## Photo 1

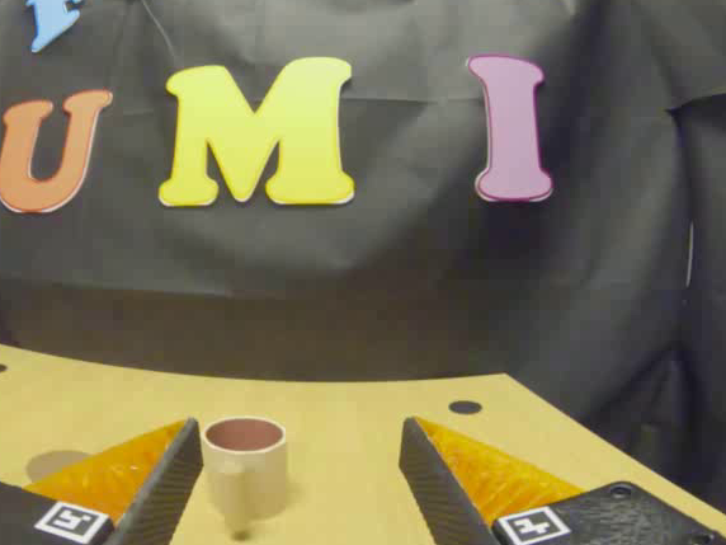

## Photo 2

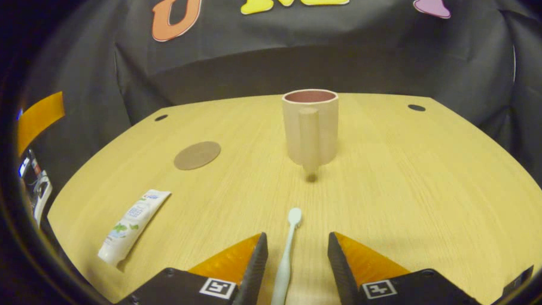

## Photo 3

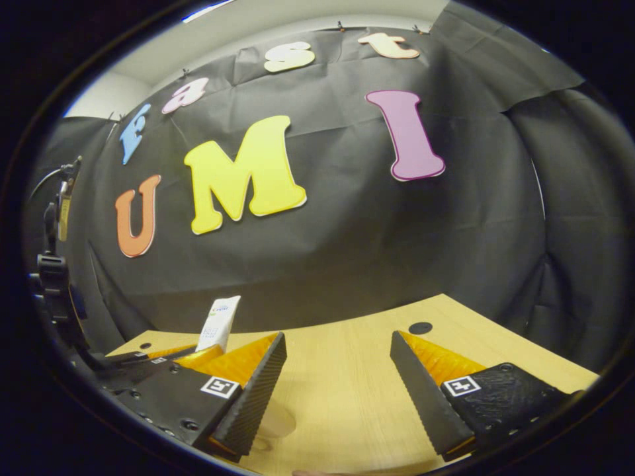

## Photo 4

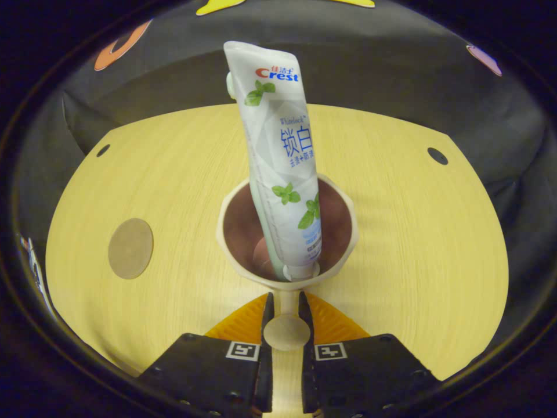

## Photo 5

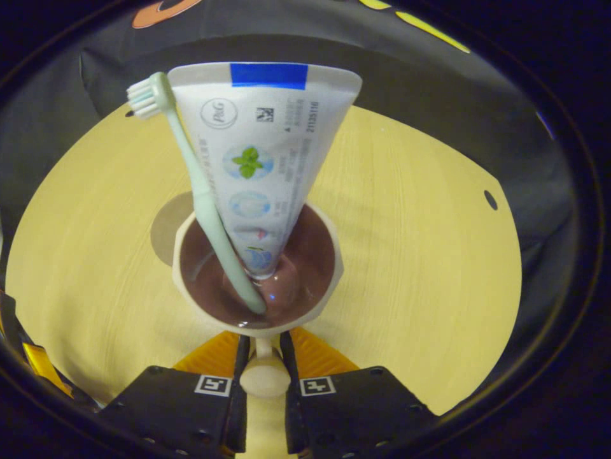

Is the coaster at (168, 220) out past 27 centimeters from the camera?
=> No.
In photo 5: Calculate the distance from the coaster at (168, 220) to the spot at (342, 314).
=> Approx. 20.9 centimeters.
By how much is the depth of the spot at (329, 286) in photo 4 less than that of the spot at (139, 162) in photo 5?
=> 4.7 centimeters.
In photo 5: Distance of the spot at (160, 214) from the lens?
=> Approx. 18.3 centimeters.
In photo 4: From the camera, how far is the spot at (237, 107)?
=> Approx. 35.4 centimeters.
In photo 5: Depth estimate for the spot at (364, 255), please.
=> Approx. 20.3 centimeters.
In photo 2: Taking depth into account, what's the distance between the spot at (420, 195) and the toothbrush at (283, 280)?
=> Approx. 18.2 centimeters.
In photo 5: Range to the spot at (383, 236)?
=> Approx. 21.8 centimeters.
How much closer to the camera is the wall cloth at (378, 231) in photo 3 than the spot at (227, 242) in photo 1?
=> 18.6 centimeters.
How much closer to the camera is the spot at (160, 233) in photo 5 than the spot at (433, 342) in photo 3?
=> 13.7 centimeters.
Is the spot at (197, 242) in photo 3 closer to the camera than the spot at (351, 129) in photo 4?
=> No.
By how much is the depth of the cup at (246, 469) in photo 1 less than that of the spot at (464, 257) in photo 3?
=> 18.8 centimeters.
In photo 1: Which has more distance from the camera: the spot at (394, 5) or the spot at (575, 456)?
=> The spot at (394, 5).
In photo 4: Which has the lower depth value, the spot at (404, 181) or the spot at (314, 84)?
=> The spot at (404, 181).
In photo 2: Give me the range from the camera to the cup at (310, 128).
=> Approx. 19.4 centimeters.
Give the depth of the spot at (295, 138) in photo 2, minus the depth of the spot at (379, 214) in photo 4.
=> 3.8 centimeters.
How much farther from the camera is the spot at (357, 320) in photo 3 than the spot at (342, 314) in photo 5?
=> 32.9 centimeters.
